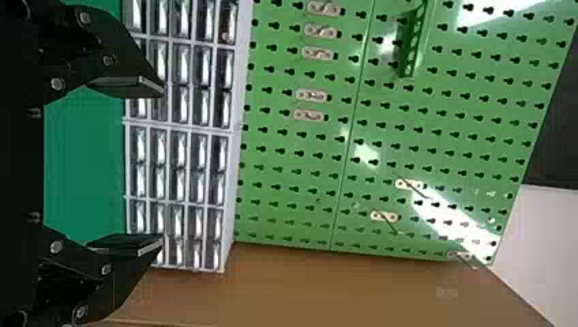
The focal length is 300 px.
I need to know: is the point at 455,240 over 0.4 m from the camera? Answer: Yep.
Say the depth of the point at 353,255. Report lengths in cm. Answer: Somewhere near 91.5 cm.
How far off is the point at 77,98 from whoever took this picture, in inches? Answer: Roughly 18.9 in.
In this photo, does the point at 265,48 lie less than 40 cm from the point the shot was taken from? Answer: Nope.
